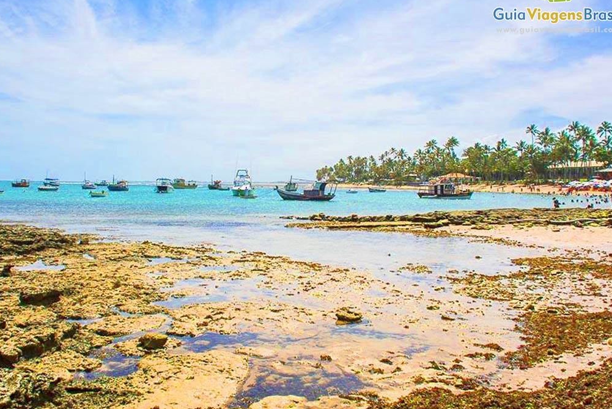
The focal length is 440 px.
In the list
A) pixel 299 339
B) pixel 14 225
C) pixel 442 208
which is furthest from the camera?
pixel 442 208

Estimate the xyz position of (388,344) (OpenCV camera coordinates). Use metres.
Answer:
(1.65, 2.80, 8.87)

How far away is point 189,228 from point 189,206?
118ft

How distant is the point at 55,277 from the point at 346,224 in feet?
87.6

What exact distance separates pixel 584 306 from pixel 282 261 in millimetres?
11374

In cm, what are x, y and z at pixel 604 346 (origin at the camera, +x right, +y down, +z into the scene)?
(549, 261, 824)

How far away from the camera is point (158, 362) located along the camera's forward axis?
7.65 m

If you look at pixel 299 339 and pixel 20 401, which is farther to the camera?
pixel 299 339

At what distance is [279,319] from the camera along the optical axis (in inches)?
415

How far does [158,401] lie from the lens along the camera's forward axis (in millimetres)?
6232

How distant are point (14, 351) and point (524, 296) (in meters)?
12.3

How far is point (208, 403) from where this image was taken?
6303 millimetres

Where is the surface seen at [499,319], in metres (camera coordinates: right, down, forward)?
(4.55, 2.72, 10.50)

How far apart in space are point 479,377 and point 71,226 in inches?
1437

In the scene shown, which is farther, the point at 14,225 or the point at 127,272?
the point at 14,225

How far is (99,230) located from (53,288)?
23.6m

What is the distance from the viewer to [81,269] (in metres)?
16.2

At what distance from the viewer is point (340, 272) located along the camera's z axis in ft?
54.8

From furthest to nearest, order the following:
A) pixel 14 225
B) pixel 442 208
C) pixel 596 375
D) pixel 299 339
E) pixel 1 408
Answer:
1. pixel 442 208
2. pixel 14 225
3. pixel 299 339
4. pixel 596 375
5. pixel 1 408

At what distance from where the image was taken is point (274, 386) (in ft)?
22.8

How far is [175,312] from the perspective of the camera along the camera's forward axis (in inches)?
427

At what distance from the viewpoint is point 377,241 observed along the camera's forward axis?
27347mm

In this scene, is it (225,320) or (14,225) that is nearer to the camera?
(225,320)
